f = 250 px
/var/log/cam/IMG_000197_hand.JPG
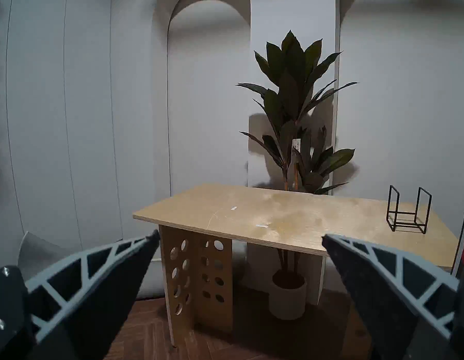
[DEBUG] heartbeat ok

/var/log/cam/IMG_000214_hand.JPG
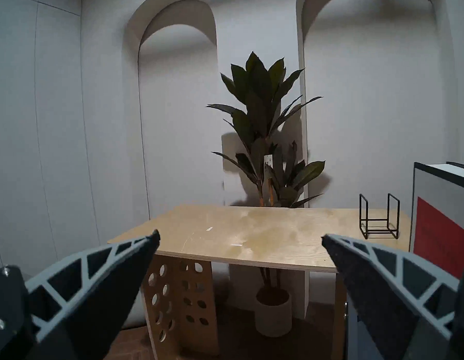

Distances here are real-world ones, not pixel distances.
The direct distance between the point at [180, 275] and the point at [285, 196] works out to 0.69 m.
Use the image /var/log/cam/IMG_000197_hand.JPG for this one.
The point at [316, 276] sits 1.54 m from the camera.
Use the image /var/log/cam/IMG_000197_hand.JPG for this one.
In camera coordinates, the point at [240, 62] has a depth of 1.67 m.
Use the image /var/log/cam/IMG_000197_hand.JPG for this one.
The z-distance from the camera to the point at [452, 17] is 1.05 m.
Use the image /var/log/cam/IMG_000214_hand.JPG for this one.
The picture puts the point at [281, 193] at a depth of 1.34 m.
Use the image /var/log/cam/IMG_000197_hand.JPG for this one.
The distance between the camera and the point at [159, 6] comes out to 1.69 m.
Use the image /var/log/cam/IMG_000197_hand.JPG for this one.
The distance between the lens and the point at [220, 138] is 1.85 m.
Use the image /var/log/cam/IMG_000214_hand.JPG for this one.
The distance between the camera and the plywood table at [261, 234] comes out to 1.01 m.
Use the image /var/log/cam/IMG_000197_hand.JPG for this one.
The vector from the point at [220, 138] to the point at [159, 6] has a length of 1.09 m.
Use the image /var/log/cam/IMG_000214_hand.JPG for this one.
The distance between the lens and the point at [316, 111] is 1.51 m.
